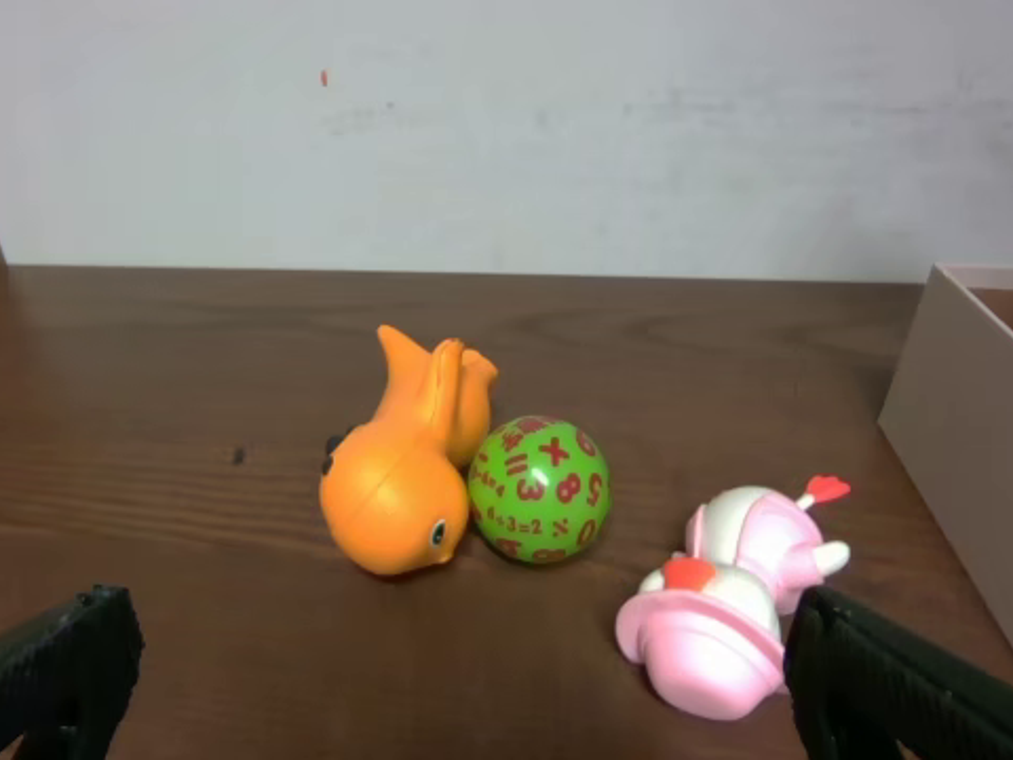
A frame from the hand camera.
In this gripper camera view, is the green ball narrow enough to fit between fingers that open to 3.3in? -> yes
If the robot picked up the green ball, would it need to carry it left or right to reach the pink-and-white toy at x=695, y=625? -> right
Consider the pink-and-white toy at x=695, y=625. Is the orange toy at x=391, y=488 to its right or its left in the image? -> left
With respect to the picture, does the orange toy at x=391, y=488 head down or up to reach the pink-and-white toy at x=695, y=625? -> down
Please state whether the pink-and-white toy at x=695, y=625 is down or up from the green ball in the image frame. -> down
